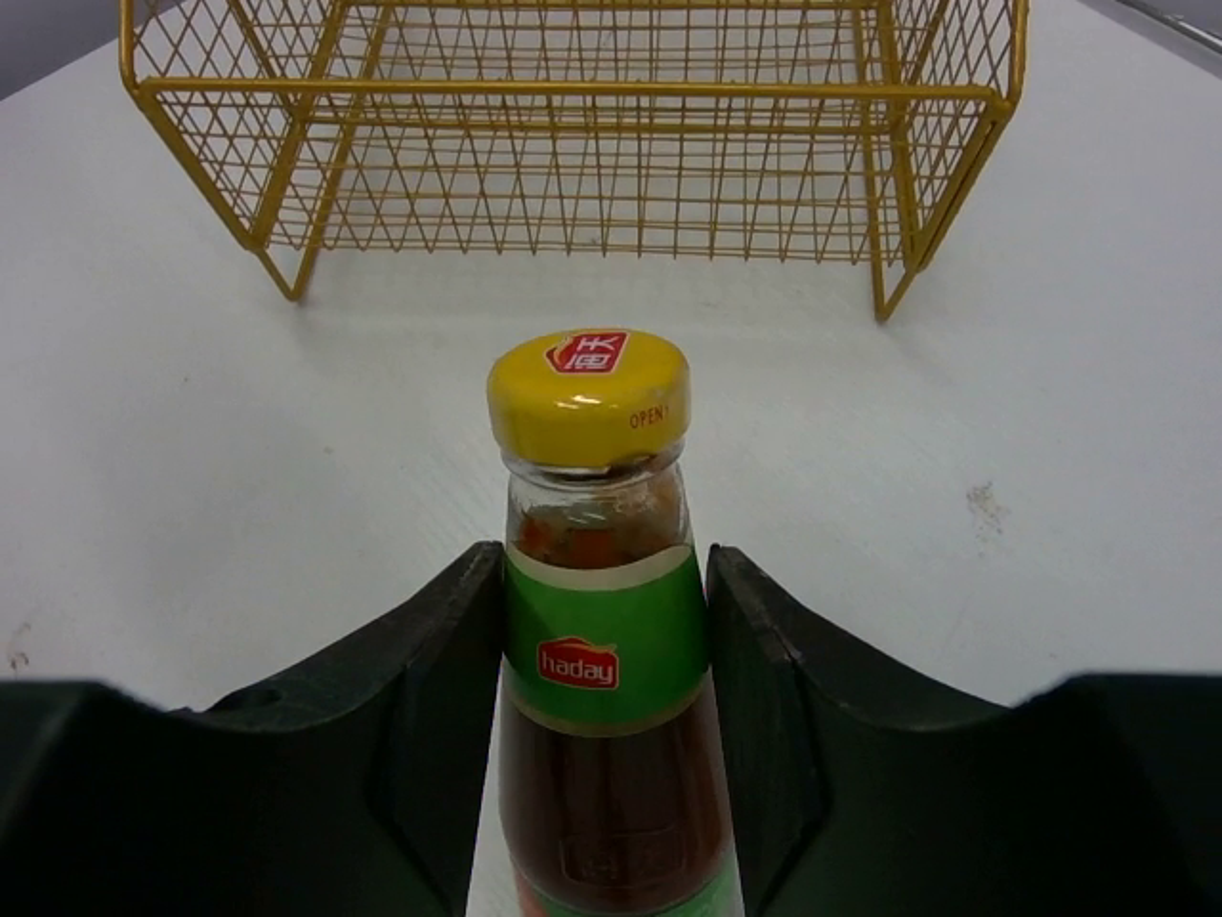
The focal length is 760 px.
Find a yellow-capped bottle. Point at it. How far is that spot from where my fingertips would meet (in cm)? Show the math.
Where the fingertips would meet: pixel (604, 561), depth ≈ 14.9 cm
Yellow-capped bottle: pixel (613, 774), depth ≈ 12.7 cm
Ahead = object depth - fingertip depth = 12.7 - 14.9 = -2.2 cm
Right of the fingertips ≈ 0.2 cm
Down from the fingertips ≈ 3.3 cm
Distance = √(ahead² + right² + down²) = √((-2.2)² + 0.2² + 3.3²) = 4.0 cm
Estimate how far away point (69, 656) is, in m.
0.267
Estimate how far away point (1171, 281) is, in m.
0.311
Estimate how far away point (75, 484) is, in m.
0.296
